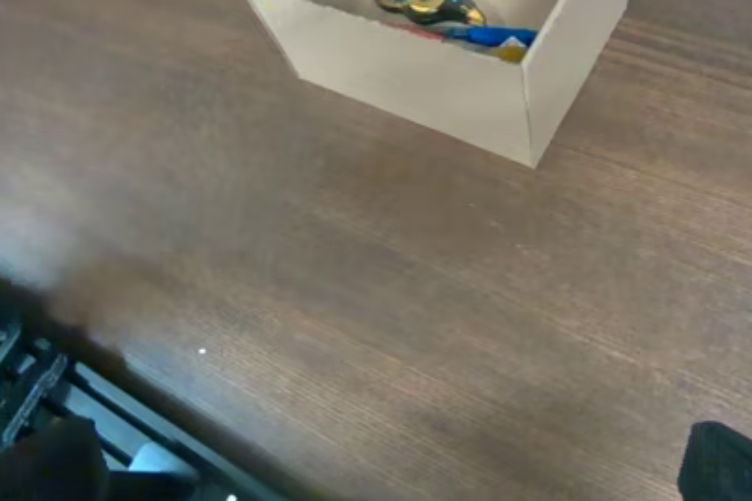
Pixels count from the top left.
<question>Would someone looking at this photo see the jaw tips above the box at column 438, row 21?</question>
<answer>No.</answer>
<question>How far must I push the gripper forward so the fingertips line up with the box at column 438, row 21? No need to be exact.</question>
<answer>About 38 centimetres along the axis.</answer>
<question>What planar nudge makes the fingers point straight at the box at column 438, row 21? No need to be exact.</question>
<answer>3 centimetres to the right and 2 centimetres up in the gripper's frame.</answer>
